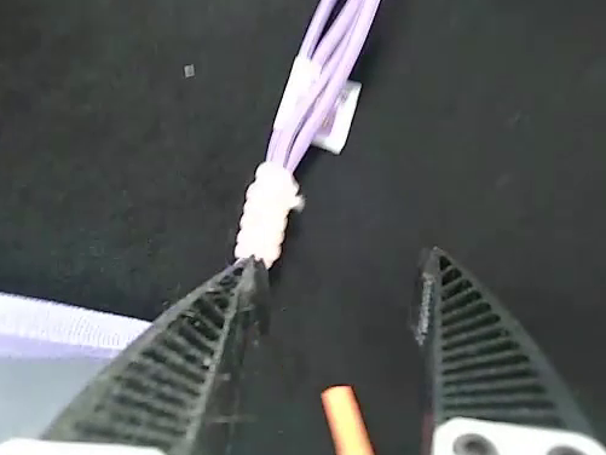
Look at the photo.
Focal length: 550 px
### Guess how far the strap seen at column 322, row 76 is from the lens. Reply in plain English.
Maybe 20.9 centimeters.

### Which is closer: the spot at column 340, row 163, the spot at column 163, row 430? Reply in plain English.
The spot at column 163, row 430 is closer to the camera.

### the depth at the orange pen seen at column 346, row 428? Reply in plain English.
The depth is 19.6 centimeters.

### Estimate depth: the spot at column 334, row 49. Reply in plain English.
Close to 21.3 centimeters.

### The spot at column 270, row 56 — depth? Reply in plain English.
Roughly 21.9 centimeters.

